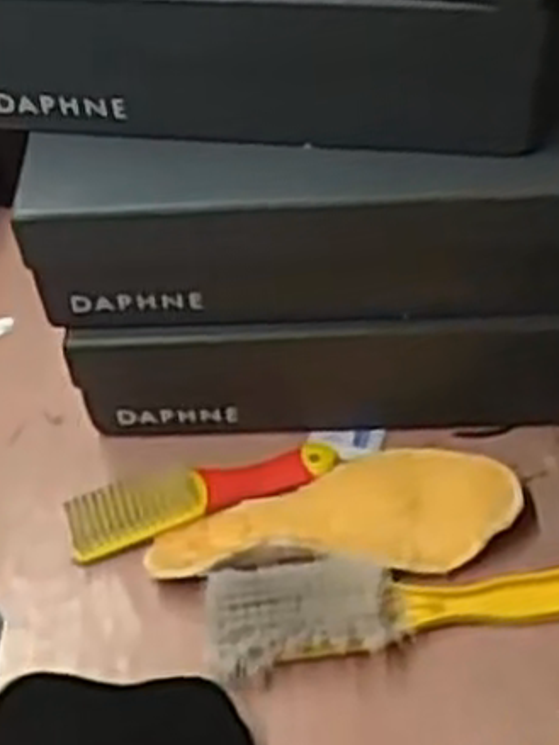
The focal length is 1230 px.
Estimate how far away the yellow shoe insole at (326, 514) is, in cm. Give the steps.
Edges: (169, 532), (512, 528)
Physical span ≈ 19.4 cm
Apparent span = √((512 - 169)² + (532 - 528)²) = 343 px
Distance from the camera = focal length · physical span / apparent span = 1230 · 19.4 / 343 = 69.6 cm
